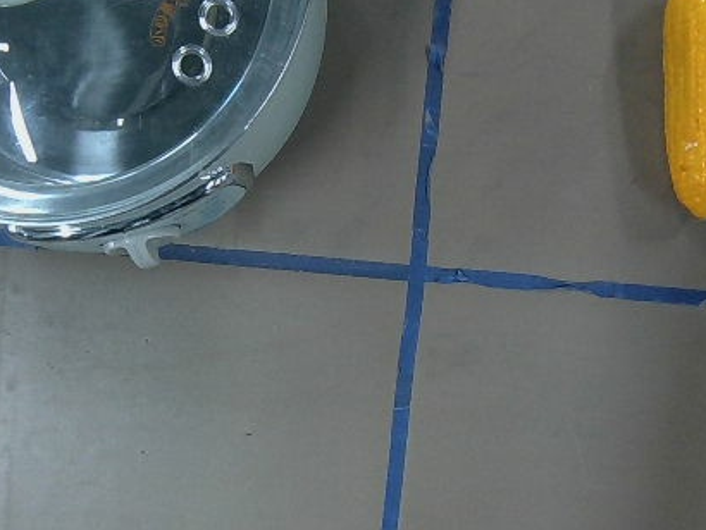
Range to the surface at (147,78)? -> Roughly 43.3 cm.
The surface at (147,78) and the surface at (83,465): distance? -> Roughly 24.1 cm.
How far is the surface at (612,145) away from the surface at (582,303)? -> Roughly 9.6 cm.
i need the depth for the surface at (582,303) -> Roughly 49.0 cm.
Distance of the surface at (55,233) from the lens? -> Roughly 35.9 cm.
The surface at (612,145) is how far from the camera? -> Roughly 48.5 cm.
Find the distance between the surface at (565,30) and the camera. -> Roughly 48.0 cm.
